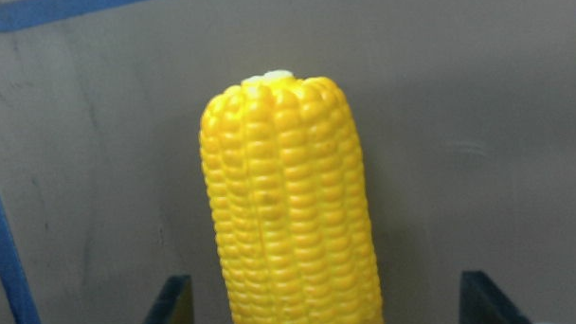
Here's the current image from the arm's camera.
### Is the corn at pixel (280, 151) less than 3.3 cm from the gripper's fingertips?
nope

